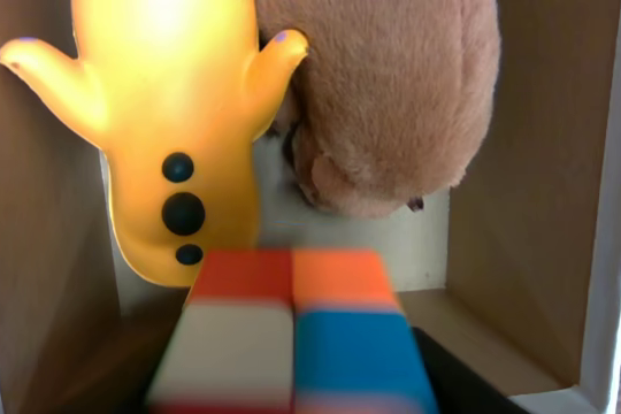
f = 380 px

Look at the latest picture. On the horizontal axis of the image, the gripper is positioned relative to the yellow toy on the right.
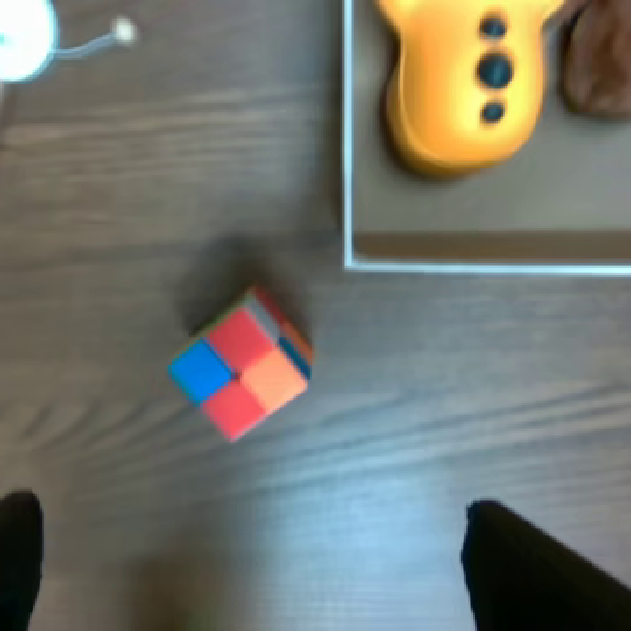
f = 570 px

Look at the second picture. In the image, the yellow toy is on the right.
